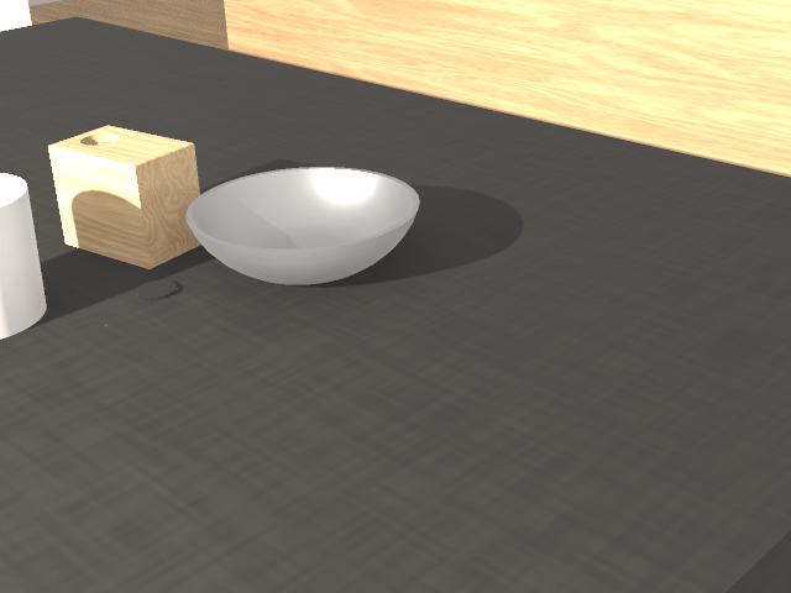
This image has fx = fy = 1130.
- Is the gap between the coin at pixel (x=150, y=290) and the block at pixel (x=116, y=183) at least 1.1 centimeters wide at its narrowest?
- Yes
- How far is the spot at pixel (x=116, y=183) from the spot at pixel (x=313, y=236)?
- About 10.5 centimeters
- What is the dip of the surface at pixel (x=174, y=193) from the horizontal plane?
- About 90°
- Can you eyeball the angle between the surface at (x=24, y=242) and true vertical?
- About 1°
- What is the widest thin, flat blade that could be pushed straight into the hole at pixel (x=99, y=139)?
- About 2.0 centimeters
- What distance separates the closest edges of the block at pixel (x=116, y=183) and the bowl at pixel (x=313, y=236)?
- About 0.8 centimeters
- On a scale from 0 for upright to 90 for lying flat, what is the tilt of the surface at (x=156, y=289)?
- About 89°
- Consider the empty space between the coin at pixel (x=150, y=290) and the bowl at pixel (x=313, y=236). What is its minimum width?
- About 2.3 centimeters
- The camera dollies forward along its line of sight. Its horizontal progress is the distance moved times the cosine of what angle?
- About 26°
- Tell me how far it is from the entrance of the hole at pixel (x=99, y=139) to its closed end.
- About 0.5 centimeters
